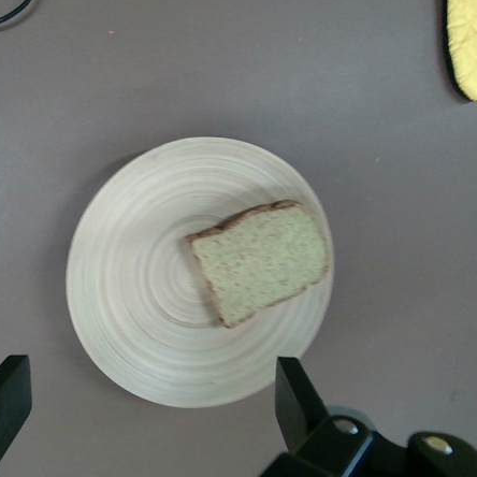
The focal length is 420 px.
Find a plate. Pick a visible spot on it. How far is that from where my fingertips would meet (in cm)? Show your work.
Where the fingertips would meet: pixel (153, 381), depth: about 16.4 cm
Plate: pixel (148, 327), depth: about 46.9 cm
Ahead = object depth - fingertip depth = 46.9 - 16.4 = 30.5 cm
Right of the fingertips: about -2.4 cm
Down from the fingertips: about 5.4 cm
Total distance = sqrt(ahead^2 + right^2 + down^2) = sqrt(30.5^2 + (-2.4)^2 + 5.4^2) = 31.1 cm
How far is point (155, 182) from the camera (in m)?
0.439
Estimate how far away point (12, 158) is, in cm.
42.8
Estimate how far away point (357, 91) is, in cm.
51.3
